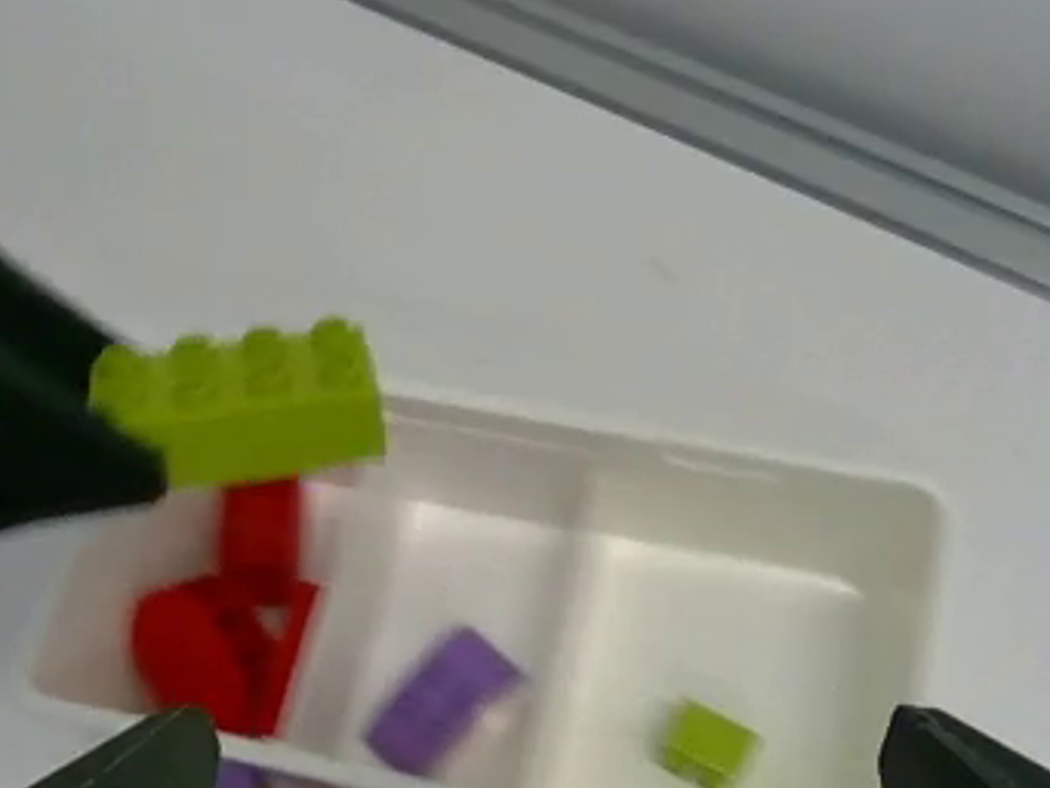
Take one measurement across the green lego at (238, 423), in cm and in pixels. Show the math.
Real span ≈ 3.2 cm
Opposite edges: (228, 344), (246, 481)
Apparent span = √((246 − 228)² + (481 − 344)²) = 138 px
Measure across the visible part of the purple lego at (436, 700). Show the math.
Real span ≈ 3.2 cm
Opposite edges: (410, 674), (468, 733)
Apparent span = √((468 − 410)² + (733 − 674)²) = 83 px
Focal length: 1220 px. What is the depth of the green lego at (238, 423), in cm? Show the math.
Depth = focal length × real span ÷ apparent span = 1220 × 3.2 ÷ 138 = 28.3 cm
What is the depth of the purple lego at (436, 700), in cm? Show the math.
Depth = focal length × real span ÷ apparent span = 1220 × 3.2 ÷ 83 = 47.0 cm
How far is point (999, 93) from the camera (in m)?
0.527
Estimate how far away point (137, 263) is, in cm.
57.2
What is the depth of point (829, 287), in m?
0.539
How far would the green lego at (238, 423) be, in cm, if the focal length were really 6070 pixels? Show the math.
Depth = focal length × real span ÷ apparent span = 6070 × 3.2 ÷ 138 = 140.8 cm
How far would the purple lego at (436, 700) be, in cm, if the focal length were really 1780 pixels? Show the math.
Depth = focal length × real span ÷ apparent span = 1780 × 3.2 ÷ 83 = 68.6 cm
